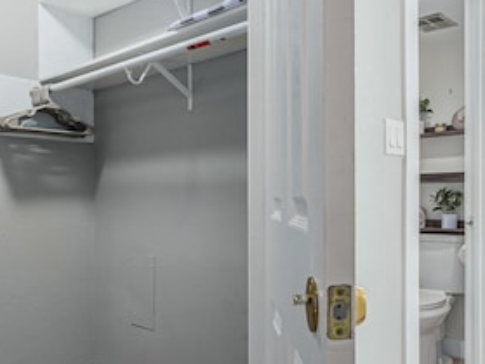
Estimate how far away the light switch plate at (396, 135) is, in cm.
172.9
